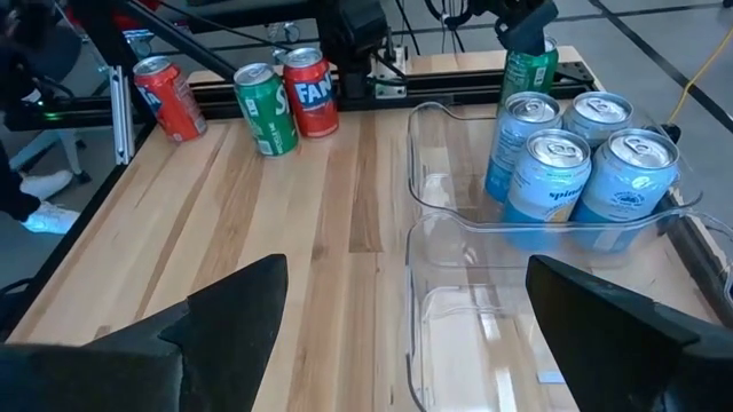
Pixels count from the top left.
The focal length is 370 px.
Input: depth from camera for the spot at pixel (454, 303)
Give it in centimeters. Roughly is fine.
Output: About 38 cm from the camera.
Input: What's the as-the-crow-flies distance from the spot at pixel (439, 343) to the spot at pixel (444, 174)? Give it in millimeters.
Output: Best guess: 237 mm.
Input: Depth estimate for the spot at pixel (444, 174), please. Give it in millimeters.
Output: I'd estimate 507 mm.
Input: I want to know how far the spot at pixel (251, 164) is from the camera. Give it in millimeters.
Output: That's 558 mm.
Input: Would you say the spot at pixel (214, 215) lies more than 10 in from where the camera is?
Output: Yes
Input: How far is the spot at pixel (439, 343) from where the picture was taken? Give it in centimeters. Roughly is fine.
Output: The depth is 35 cm.
